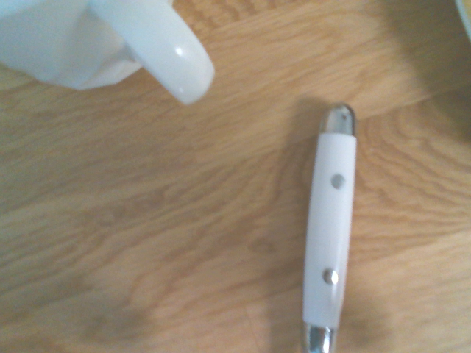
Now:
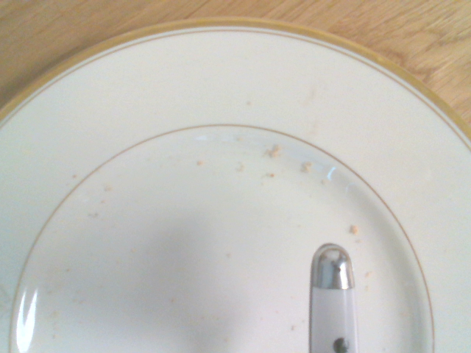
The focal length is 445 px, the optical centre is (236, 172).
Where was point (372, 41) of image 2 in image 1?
out of view
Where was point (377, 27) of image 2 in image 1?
out of view
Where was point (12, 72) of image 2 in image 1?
out of view
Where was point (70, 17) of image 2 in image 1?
out of view
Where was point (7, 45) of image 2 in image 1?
out of view
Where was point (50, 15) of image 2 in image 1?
out of view
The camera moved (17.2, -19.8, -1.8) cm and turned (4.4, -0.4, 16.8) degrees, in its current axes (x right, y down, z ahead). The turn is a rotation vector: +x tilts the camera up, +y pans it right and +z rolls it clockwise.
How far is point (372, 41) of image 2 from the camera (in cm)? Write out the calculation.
In image 1: out of view, so can't triangulate
Depth by eye ~ 19.6 cm
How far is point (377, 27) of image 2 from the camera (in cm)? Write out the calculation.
In image 1: out of view, so can't triangulate
Depth by eye ~ 19.6 cm
